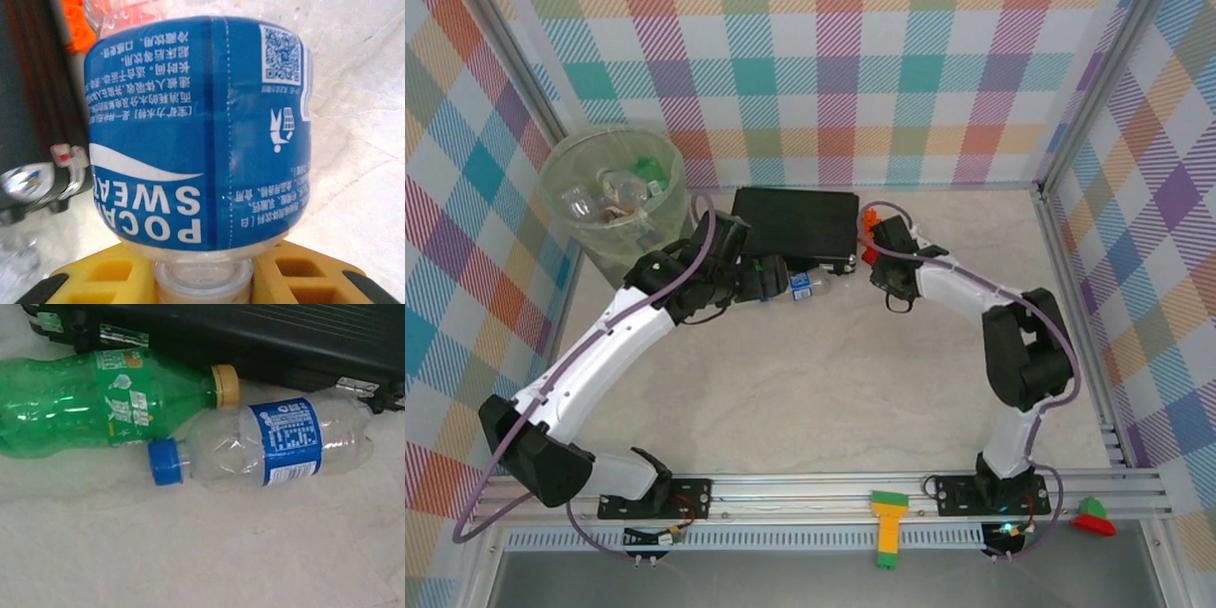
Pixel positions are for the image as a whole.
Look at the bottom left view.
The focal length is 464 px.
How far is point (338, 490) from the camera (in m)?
0.372
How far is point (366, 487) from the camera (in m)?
0.380
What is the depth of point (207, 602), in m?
0.331
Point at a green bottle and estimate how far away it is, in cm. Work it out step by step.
Location: (100, 402)
Edges: (100, 351), (109, 445)
Size in pixels = √((109 - 100)² + (445 - 351)²) = 94 px
Physical size ≈ 5.7 cm
Depth = focal length · physical size / size in pixels = 464 · 5.7 / 94 = 28.1 cm
